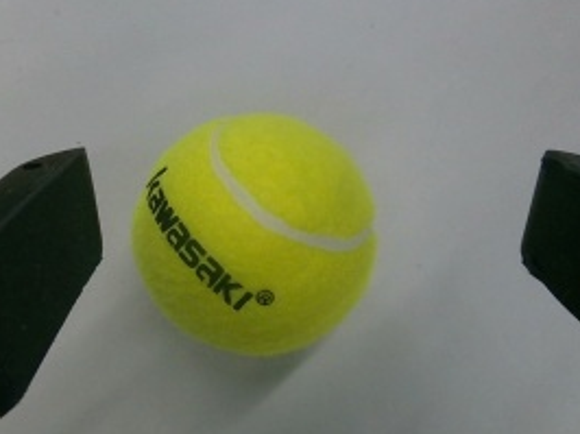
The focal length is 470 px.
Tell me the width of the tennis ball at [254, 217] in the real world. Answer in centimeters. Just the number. 6.0
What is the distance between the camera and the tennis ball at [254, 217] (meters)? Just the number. 0.103
